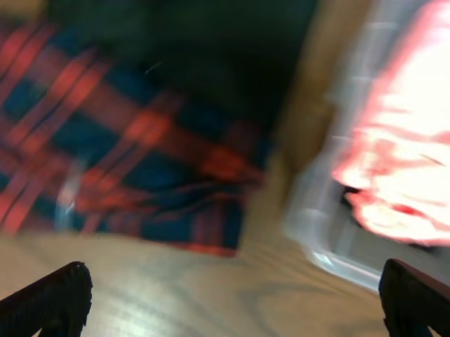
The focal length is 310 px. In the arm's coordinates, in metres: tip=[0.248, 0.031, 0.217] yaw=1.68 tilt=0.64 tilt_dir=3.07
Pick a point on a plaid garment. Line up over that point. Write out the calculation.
Plaid garment: at (86, 150)
Going straight down, the gripper lands at: (198, 239)
Gap right in the image ≈ -0.107 m
Gap up in the image ≈ 0.082 m
Image right, in the arm's axes = (cos(yaw), sin(yaw)) = (cos(1.68), sin(1.68)) = (-0.109, 0.994)
Image up, in the arm's axes = (-sin(yaw), cos(yaw)) = (-0.994, -0.109)
Move = gap right × image right + gap up × image up = -0.107 × (-0.109, 0.994) + 0.082 × (-0.994, -0.109) = (-0.070, -0.115) m
New position = tip + move = (0.248, 0.031) + (-0.070, -0.115) = (0.178, -0.084) m
Length of the move = √((-0.070)² + (-0.115)²) = 0.135 m
Lined up to begin with (within 0.02 m)? 0.135 ≥ 0.02, so no
